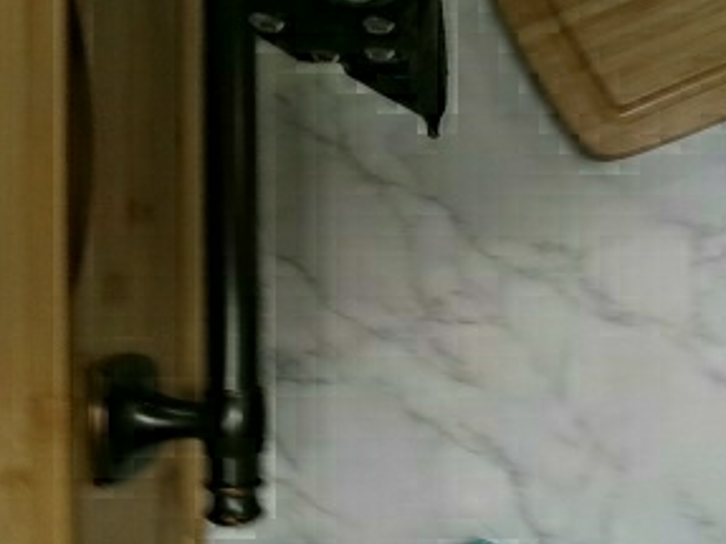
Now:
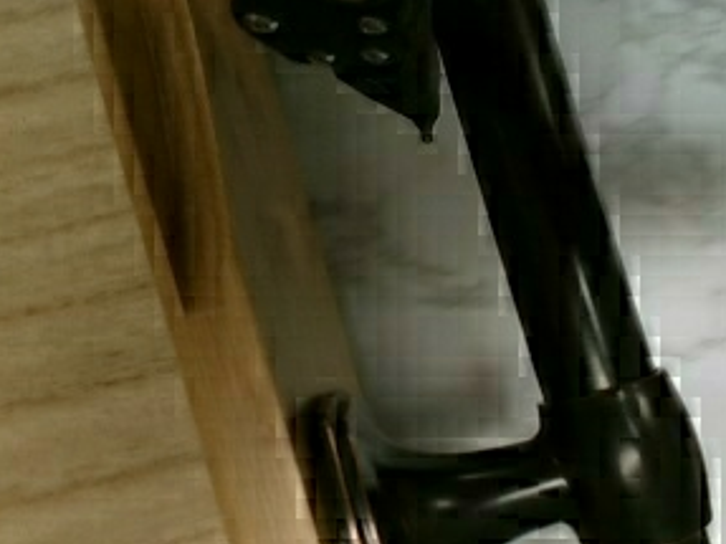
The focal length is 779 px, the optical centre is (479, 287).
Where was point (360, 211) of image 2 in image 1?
[576, 256]
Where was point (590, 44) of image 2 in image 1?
out of view
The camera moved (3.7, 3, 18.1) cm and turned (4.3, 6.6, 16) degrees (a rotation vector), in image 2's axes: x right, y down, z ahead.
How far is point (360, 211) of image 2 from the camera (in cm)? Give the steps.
Match in image 1: (576, 256)
Lens distortion: small
Corrected for the turn = (576, 256) rotated by (-4.3, -6.6, -16) degrees = (483, 301)
Disparity in x = 483 - 360 = 123 px
Pixels from centre = 483 - 479 = 4 px
Depth = (focal length * move right - pixels from centre * move ahead) / disparity = (779 * 3.7 - 4 * 18.1) / 123 = (2882.3 - 72.4) / 123 = 2809.9 / 123 = 22.8 cm
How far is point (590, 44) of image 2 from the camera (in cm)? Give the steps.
Match in image 1: out of view, so can't triangulate
Depth by eye: about 23.5 cm
